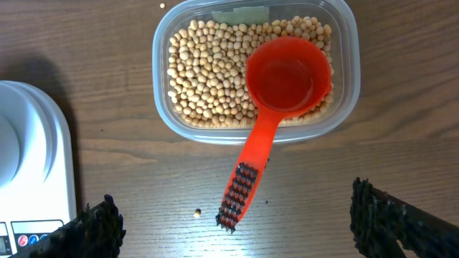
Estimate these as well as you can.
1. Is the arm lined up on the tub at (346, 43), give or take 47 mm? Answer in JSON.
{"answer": false}
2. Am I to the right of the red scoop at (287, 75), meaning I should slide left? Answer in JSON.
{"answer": false}
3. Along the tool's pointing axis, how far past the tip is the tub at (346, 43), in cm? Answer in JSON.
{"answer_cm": 11.6}
